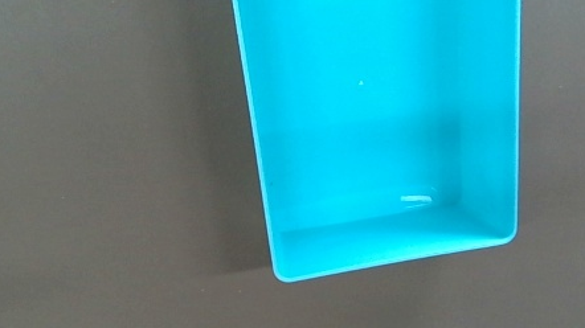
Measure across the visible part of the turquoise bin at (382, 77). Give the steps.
Physical size: about 25.6 cm
Endpoints: (248, 93), (517, 62)
Apparent size = sqrt((517 - 248)^2 + (93 - 62)^2) = 271 px
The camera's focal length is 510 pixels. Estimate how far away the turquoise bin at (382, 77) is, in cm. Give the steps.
Depth = focal length * physical size / apparent size = 510 * 25.6 / 271 = 48.2 cm
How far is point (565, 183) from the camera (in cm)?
60.0
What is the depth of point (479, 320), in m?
0.645
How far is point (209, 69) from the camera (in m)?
0.514
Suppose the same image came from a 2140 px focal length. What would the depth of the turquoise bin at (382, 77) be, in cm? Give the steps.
Depth = focal length * physical size / apparent size = 2140 * 25.6 / 271 = 202.2 cm
